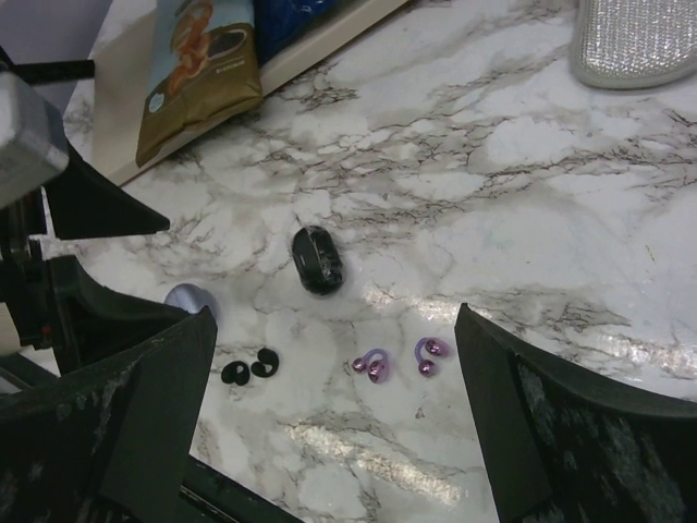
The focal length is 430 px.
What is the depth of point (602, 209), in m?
0.298
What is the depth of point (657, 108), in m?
0.300
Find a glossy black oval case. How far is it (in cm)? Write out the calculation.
Location: (316, 255)
Opposite edges: (306, 226), (329, 293)
Size in pixels = sqrt((329 - 306)^2 + (293 - 226)^2) = 71 px
Real size: about 6.3 cm
Distance from the camera = focal length * real size / size in pixels = 430 * 6.3 / 71 = 38.2 cm
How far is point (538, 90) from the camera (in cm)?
34.3
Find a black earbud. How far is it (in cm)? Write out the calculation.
Location: (267, 359)
Opposite edges: (259, 376), (273, 351)
Size in pixels = sqrt((273 - 259)^2 + (376 - 351)^2) = 29 px
Real size: about 2.6 cm
Distance from the camera = focal length * real size / size in pixels = 430 * 2.6 / 29 = 38.6 cm
